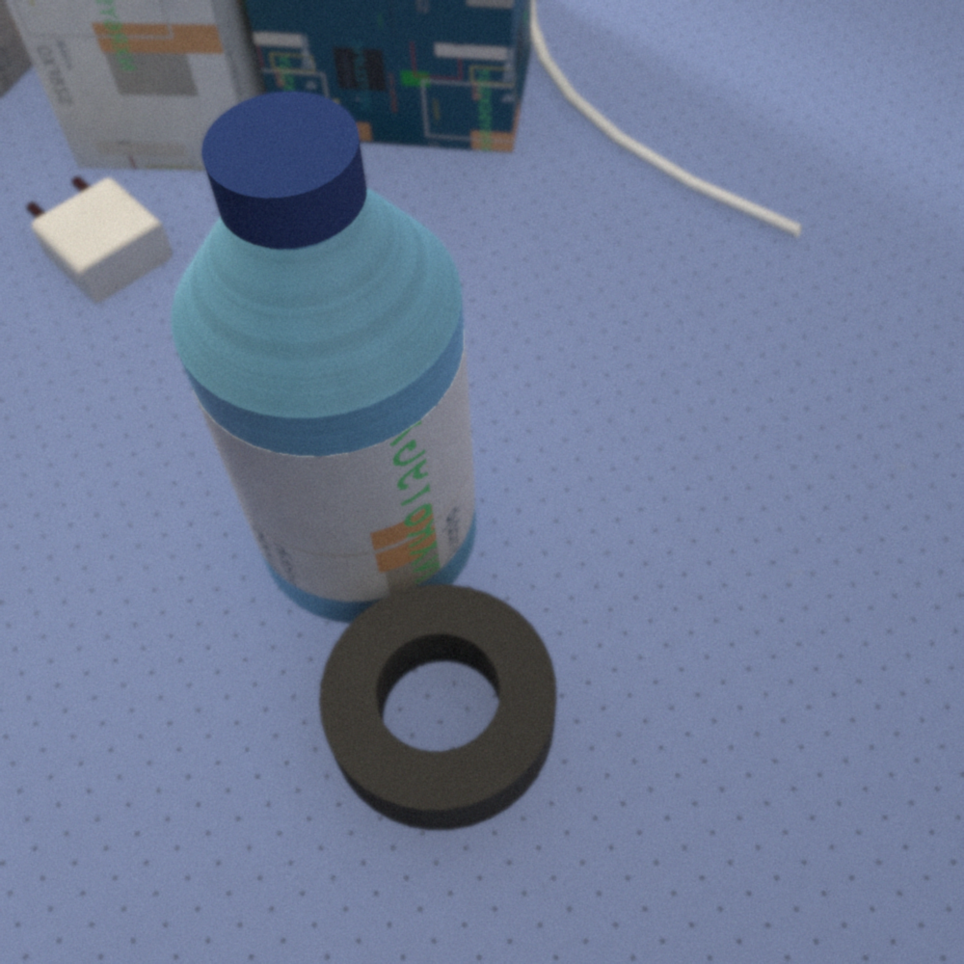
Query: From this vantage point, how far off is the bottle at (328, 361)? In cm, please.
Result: approximately 22.2 cm
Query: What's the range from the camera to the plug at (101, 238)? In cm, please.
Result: approximately 37.1 cm
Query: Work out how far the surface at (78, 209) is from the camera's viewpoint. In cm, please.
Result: approximately 37.9 cm
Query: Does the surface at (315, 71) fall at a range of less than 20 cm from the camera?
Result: no
